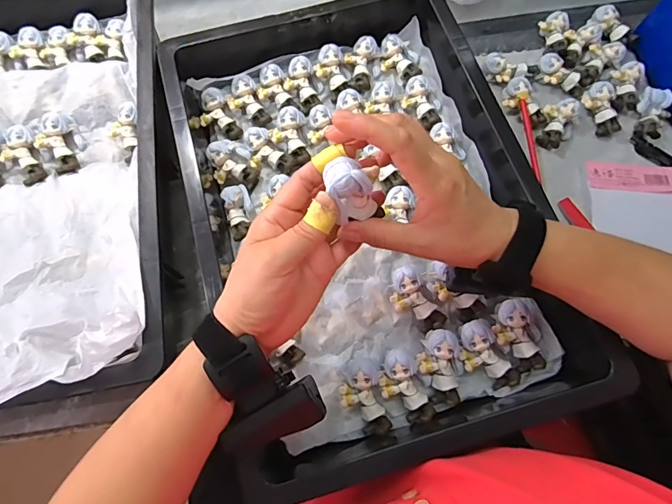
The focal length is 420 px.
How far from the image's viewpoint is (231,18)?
0.550m

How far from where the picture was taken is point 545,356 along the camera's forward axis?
38.0cm

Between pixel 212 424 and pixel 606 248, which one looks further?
pixel 606 248

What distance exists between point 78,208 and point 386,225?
332mm

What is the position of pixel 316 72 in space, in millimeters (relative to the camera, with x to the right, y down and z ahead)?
(-23, -202, 464)

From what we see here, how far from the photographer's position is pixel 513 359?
15.06 inches

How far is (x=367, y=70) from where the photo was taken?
1.551 feet

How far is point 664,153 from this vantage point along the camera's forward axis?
1.509 feet

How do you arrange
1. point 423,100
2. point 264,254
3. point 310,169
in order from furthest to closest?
1. point 423,100
2. point 310,169
3. point 264,254

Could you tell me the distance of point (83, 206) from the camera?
16.86 inches

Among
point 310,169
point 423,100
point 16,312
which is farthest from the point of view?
point 423,100

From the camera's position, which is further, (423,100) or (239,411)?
(423,100)

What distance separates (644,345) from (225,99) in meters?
0.446

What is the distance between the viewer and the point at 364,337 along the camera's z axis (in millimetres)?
398

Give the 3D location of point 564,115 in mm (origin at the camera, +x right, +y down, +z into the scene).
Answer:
(255, -154, 471)

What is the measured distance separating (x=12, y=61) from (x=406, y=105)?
461mm

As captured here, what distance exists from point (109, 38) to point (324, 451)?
0.499 meters

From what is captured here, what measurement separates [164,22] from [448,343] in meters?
0.534

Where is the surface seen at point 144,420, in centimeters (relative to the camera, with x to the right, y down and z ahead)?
(-11.9, 10.4, 26.0)

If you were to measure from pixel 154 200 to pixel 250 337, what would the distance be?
0.600ft

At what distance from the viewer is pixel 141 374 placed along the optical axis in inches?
12.79

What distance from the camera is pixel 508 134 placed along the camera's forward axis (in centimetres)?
39.5

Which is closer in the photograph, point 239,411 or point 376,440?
point 239,411
